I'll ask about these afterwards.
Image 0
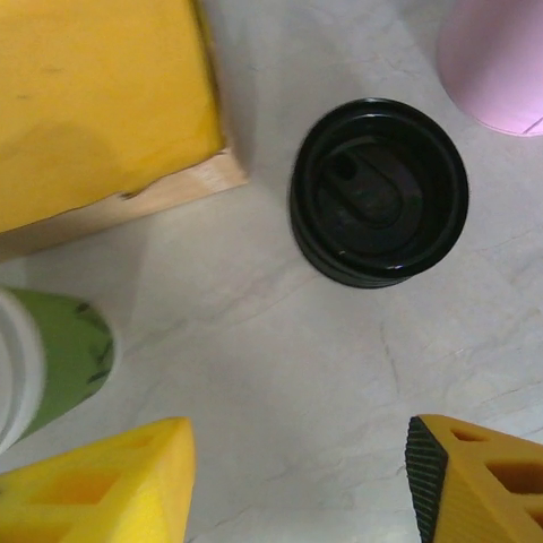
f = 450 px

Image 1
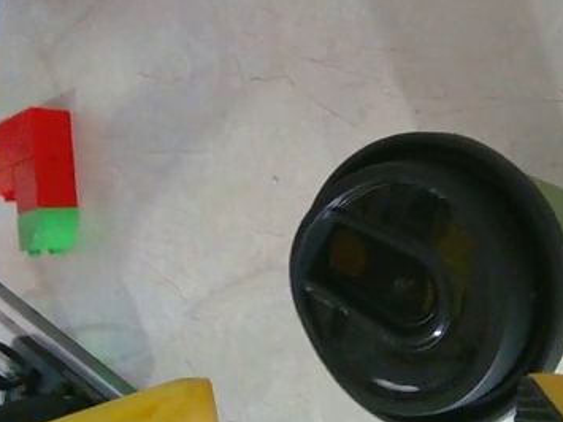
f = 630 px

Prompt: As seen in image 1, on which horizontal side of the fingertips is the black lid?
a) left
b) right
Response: b

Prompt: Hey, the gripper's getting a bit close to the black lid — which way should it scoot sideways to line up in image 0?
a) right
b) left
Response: a

